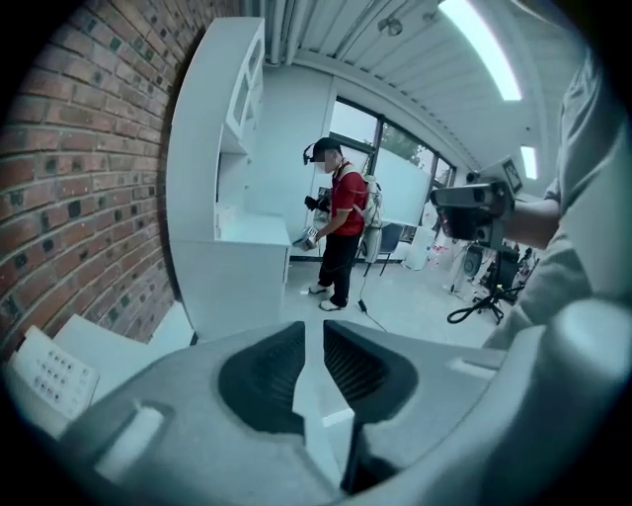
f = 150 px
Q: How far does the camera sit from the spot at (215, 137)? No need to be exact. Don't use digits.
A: four hundred fifty millimetres
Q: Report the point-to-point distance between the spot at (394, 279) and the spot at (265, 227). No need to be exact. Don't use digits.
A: two thousand one hundred thirty-two millimetres
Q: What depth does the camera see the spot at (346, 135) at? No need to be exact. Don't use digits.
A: one thousand nine hundred fifty-one millimetres
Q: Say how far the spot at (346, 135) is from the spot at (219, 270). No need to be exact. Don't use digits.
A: two thousand four hundred sixty-four millimetres
